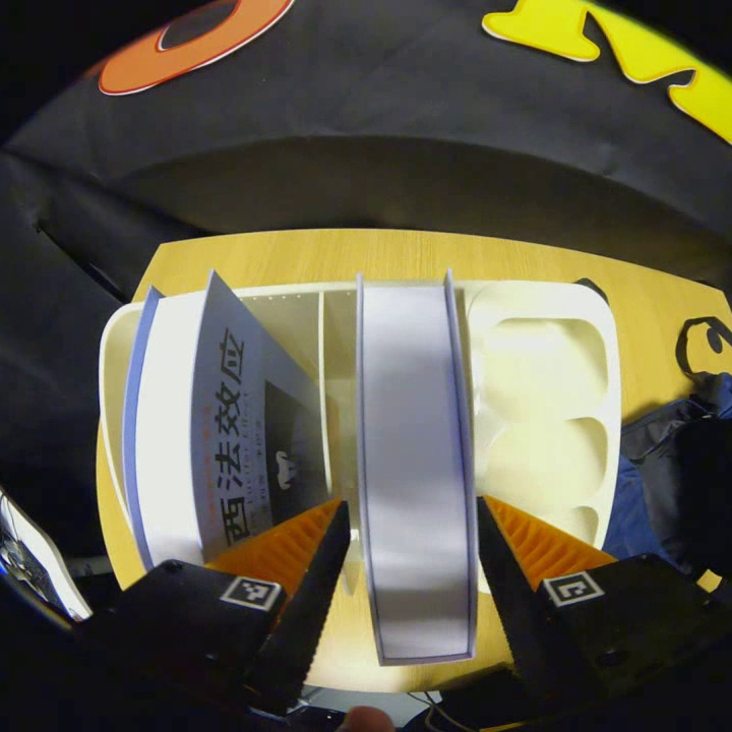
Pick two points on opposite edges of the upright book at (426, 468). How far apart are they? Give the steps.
Real span ≈ 3.6 cm
Edges: (359, 471), (471, 466)
Apparent span = √((471 − 359)² + (471 − 466)²) = 112 px
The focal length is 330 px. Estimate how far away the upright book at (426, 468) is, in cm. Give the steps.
Depth = focal length × real span ÷ apparent span = 330 × 3.6 ÷ 112 = 10.6 cm
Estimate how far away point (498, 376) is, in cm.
17.4
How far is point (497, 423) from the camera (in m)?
0.166
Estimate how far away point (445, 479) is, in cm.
9.9
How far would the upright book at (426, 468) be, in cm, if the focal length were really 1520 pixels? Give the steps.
Depth = focal length × real span ÷ apparent span = 1520 × 3.6 ÷ 112 = 48.9 cm
